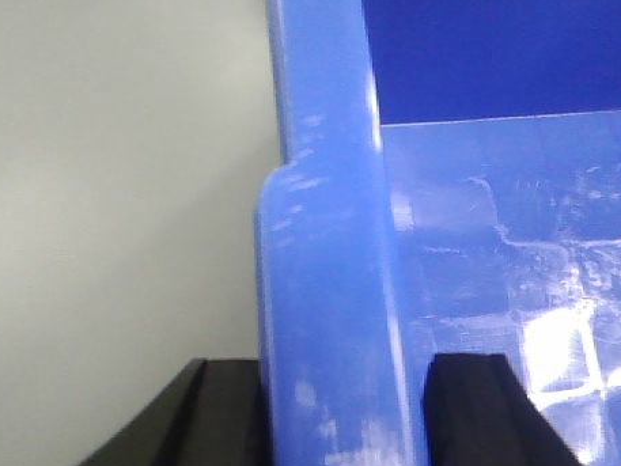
- the bin at (324, 247) distance from viewpoint: 10.9 centimetres
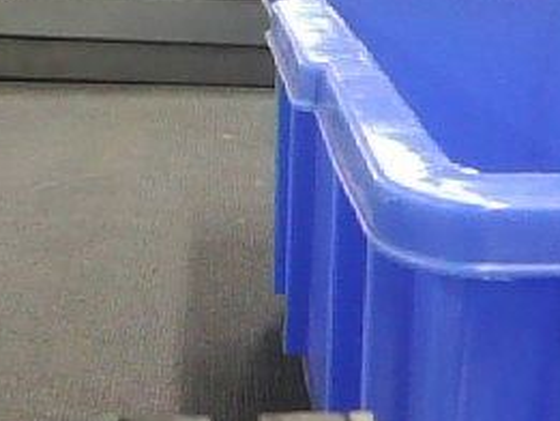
- pixel (33, 89) distance from viewpoint: 97.0 centimetres
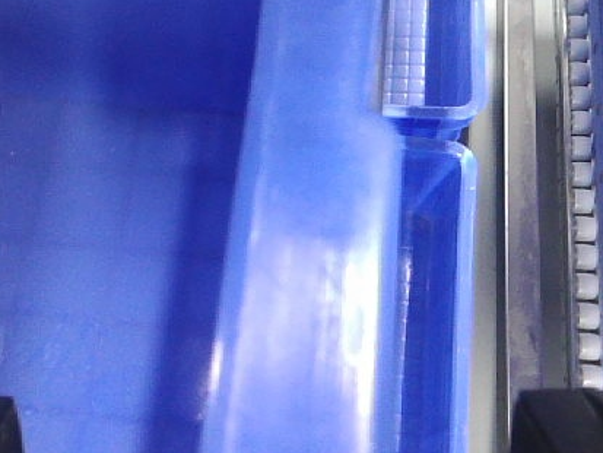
- pixel (127, 224) distance from viewpoint: 28.5 centimetres
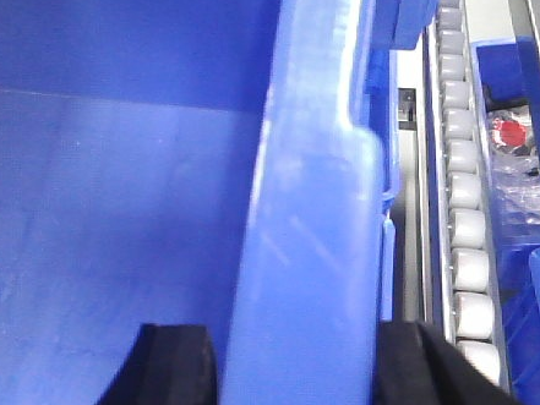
- the blue bin at (70, 195) distance from viewpoint: 29.4 centimetres
